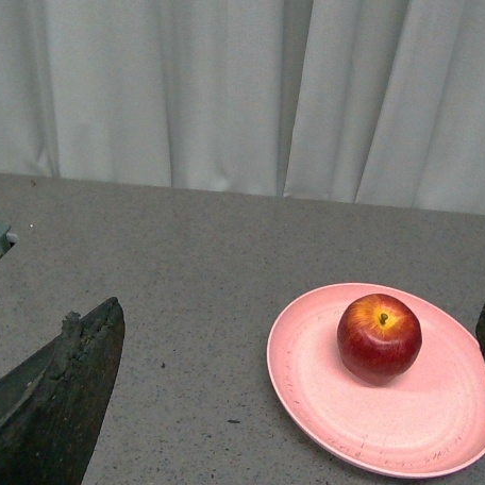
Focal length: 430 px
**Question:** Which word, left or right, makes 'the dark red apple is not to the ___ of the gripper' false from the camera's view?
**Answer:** Right.

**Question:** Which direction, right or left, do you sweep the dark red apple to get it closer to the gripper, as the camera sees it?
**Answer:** Left.

